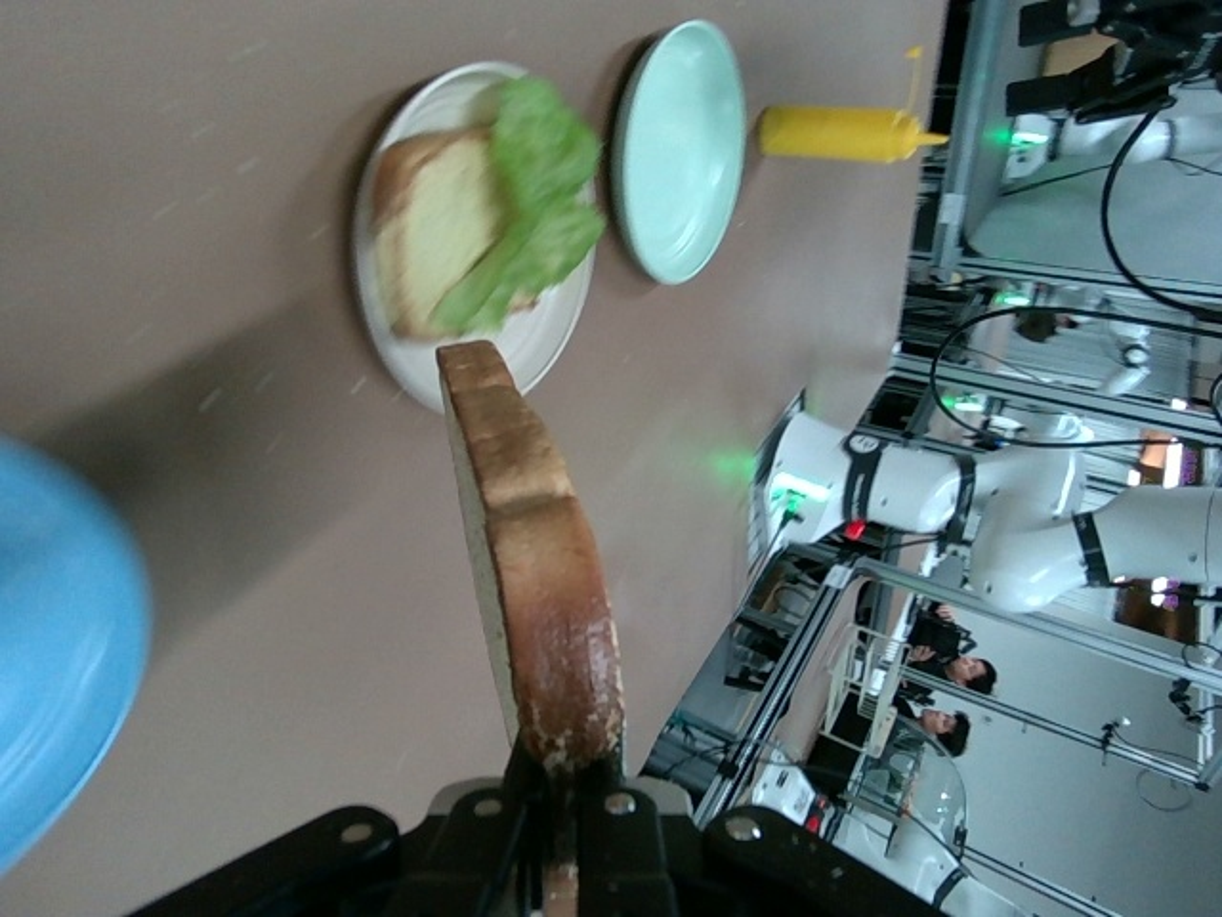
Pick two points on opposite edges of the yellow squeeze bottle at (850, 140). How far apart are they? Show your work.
Actual size ≈ 4.8 cm
Endpoints: (850, 158), (852, 107)
Size in the image = √((852 − 850)² + (158 − 107)²) = 51 px
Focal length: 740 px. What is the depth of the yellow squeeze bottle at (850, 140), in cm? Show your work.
Distance from the camera = focal length × actual size / size in the image = 740 × 4.8 / 51 = 69.6 cm
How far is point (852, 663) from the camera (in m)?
2.202
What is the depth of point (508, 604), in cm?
13.0
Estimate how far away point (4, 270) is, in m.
0.269
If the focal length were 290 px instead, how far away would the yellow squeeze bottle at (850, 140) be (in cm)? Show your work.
Distance from the camera = focal length × actual size / size in the image = 290 × 4.8 / 51 = 27.3 cm
